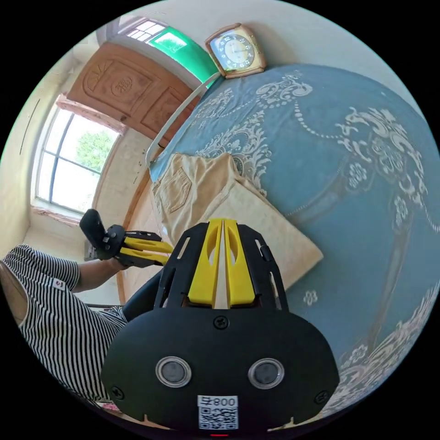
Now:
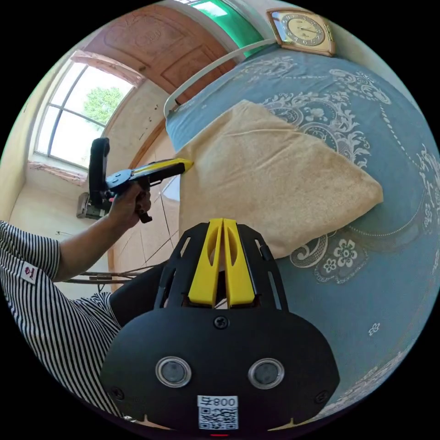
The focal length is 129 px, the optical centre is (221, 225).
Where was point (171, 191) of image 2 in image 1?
hidden
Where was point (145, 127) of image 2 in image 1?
[137, 171]
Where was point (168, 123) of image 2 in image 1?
[151, 172]
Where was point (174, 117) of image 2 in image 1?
[155, 167]
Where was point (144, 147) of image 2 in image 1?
[139, 190]
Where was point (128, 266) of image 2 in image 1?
hidden
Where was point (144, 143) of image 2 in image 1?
[138, 186]
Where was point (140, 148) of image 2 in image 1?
[136, 191]
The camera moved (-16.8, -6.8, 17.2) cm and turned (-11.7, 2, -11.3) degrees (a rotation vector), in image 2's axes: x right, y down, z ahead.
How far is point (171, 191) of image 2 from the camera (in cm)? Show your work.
In image 1: hidden, so can't triangulate
Estimated depth ≈ 179.2 cm
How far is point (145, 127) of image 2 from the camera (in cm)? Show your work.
In image 1: (137, 171)
Lens distortion: too large to triangulate
Estimated depth ≈ 249.8 cm
